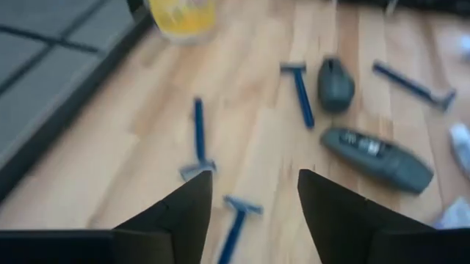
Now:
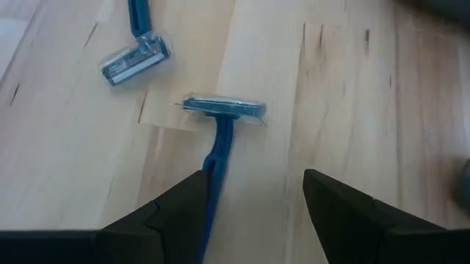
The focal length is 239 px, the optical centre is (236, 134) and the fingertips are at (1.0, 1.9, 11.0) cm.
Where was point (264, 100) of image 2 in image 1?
[259, 201]
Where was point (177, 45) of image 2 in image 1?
[218, 163]
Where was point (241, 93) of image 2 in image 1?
[247, 193]
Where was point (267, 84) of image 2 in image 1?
[261, 191]
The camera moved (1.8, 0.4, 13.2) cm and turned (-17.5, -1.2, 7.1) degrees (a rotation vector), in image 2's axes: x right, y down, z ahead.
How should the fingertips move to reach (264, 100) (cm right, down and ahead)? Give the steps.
In image 1: (259, 201)
Lens distortion: small, but the shift is too small to rely on once the turn is undone
Depth ≈ 12.9 cm
Right of the camera = (x - centre x) * depth / focal length = (264 - 236) * 12.9 / 239 = 1.5 cm
Down from the camera = (y - centre y) * depth / focal length = (100 - 134) * 12.9 / 239 = -1.8 cm
From the fingertips = (right, down, depth) - fingertips = (1.5, -1.8, 12.9) - (1.0, 1.9, 11.0) = (0.5, -3.7, 1.9) cm
Between the fingers? no
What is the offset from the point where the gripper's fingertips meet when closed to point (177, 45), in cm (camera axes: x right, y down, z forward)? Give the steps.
In image 1: (218, 163)
Lens distortion: small
Corrected for the turn = (218, 163) rotated by (17.5, 1.2, -7.1) degrees = (222, 91)
Disparity in y = 91 - 45 = 46 px
Pixels from centre = 91 - 134 = -43 px
Depth = (focal length * move down - pixels from centre * move ahead) / disparity = (239 * 0.4 - (-43) * 13.2) / 46 = (95.6 - (-567.6)) / 46 = 663.2 / 46 = 14.4 cm
Right of the camera = (x - centre x) * depth / focal length = (177 - 236) * 14.4 / 239 = -3.6 cm
Down from the camera = (y - centre y) * depth / focal length = (45 - 134) * 14.4 / 239 = -5.4 cm
From the fingertips = (right, down, depth) - fingertips = (-3.6, -5.4, 14.4) - (1.0, 1.9, 11.0) = (-4.6, -7.3, 3.4) cm
Between the fingers? no
